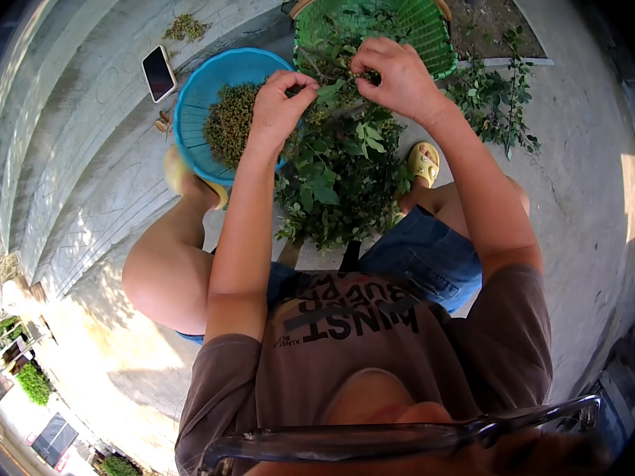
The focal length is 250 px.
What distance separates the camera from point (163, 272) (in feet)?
0.909

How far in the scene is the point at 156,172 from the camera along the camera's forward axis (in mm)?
679

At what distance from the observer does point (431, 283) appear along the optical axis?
381 millimetres

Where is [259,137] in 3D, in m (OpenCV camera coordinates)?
(-0.066, -0.117, 0.262)

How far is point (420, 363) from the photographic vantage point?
210 millimetres

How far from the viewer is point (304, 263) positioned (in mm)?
903

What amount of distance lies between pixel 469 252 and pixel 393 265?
153 mm

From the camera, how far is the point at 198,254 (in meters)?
0.368

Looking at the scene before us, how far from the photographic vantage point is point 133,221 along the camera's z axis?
741 mm

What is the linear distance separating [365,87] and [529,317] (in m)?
0.322

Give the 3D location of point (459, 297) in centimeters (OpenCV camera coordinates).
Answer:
(25.5, 10.4, 37.5)

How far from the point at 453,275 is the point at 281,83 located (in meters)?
0.379

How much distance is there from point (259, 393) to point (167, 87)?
0.654 meters

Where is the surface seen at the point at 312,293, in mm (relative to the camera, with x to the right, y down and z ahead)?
(-8, 87, 378)

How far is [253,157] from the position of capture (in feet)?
0.884

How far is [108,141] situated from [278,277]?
0.695 metres

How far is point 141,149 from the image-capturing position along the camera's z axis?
660 mm
